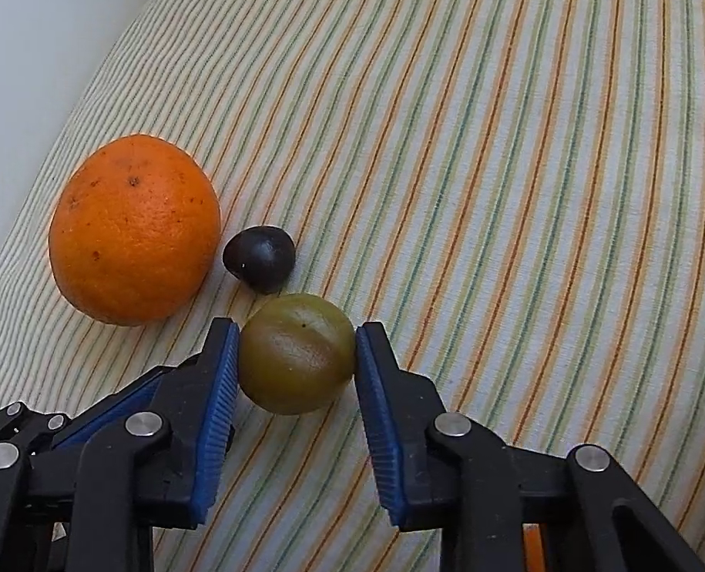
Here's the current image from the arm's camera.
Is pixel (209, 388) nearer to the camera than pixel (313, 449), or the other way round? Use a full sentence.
Between pixel (313, 449) and pixel (209, 388), the lens is nearest to pixel (209, 388).
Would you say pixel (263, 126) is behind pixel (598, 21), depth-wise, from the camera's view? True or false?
true
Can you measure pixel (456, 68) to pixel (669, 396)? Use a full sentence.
The real-world distance between pixel (456, 68) and pixel (669, 396) is approximately 5.1 in.
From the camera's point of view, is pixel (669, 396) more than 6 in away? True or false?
false
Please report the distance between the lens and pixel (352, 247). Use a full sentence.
The estimated depth of pixel (352, 247) from the camera is 6.2 in.
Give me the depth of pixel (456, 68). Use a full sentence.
The range from the camera to pixel (456, 68) is 6.1 in.
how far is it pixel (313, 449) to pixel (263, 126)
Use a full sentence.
The Euclidean distance from pixel (313, 449) to pixel (263, 126) measures 5.1 in.
